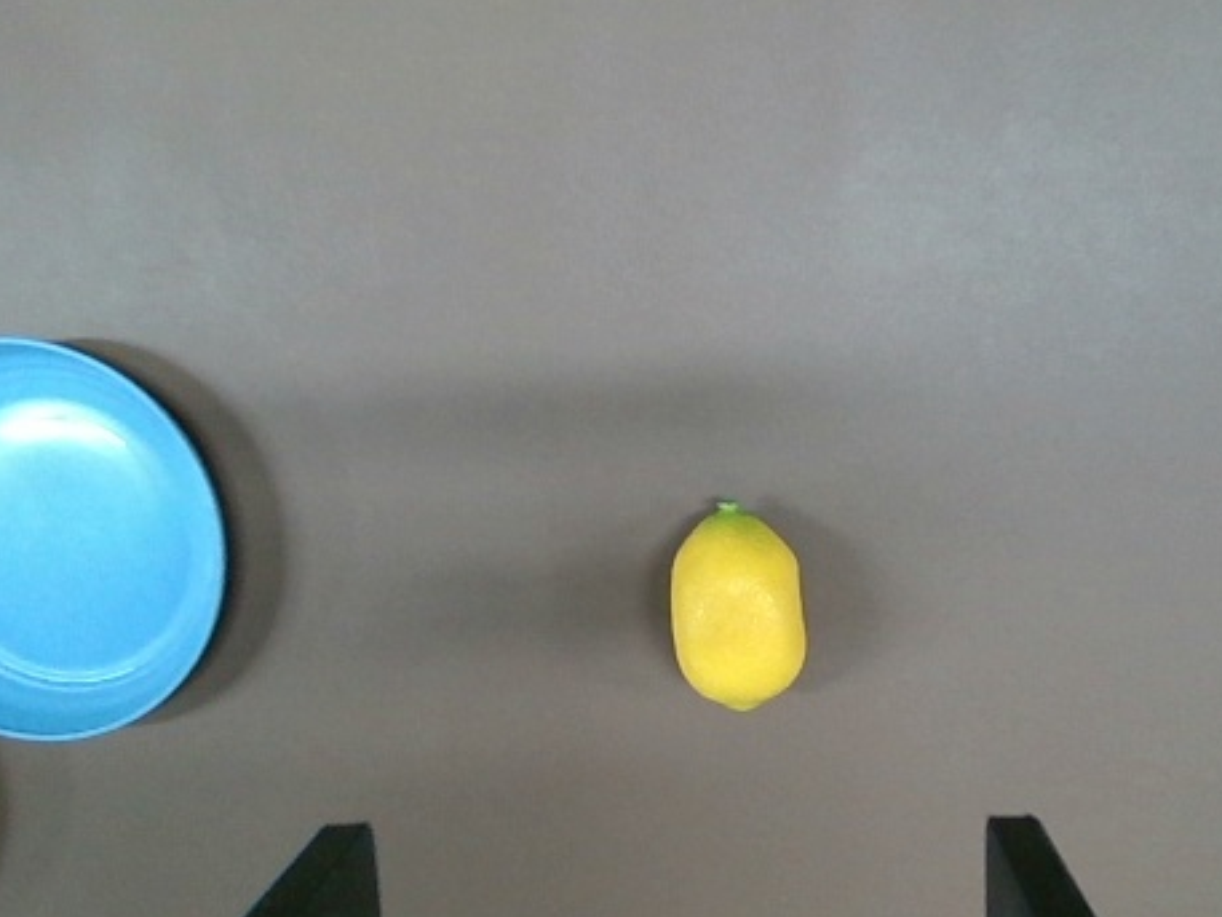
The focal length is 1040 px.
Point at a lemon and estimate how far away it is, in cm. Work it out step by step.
Position in the image: (736, 618)
Edges: (725, 501), (747, 711)
Size in pixels = √((747 - 725)² + (711 - 501)²) = 211 px
Actual size ≈ 9.3 cm
Depth = focal length · actual size / size in pixels = 1040 · 9.3 / 211 = 45.8 cm
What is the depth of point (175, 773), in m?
0.529
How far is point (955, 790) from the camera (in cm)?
49.9
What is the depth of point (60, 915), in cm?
54.5
